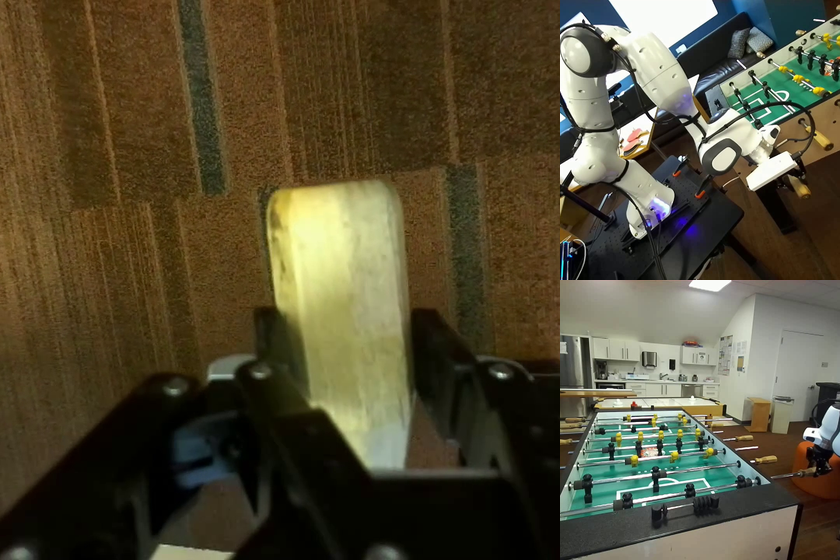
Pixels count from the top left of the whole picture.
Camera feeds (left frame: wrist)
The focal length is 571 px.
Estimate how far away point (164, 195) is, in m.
1.09
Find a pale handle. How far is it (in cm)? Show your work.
Position in the image: (341, 258)
Edges: (288, 332), (408, 322)
Size in pixels = √((408 - 288)² + (332 - 322)²) = 120 px
Actual size ≈ 3.2 cm
Distance from the camera = focal length × actual size / size in pixels = 571 × 3.2 / 120 = 15.2 cm
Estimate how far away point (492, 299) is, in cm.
93.7
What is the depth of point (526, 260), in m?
0.91
